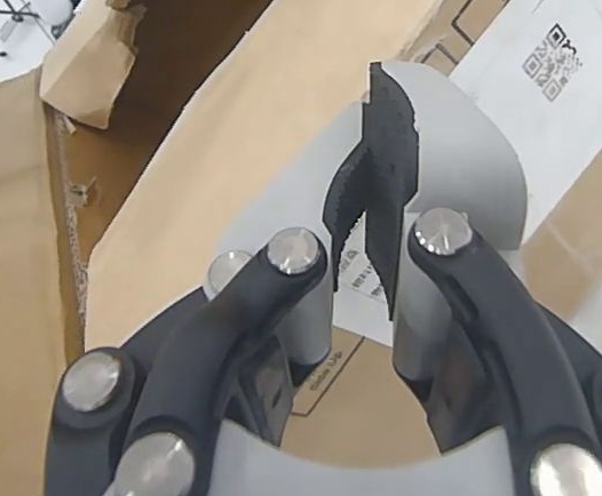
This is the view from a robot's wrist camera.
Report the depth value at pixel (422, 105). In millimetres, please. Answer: Approximately 95 mm.
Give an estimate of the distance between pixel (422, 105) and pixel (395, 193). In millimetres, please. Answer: It comes to 17 mm.
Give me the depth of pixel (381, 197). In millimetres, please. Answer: That's 106 mm.
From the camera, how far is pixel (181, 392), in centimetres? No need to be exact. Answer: Estimated at 7 cm.
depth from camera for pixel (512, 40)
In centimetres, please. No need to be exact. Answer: Around 13 cm.
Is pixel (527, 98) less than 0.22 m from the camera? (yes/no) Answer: Yes.
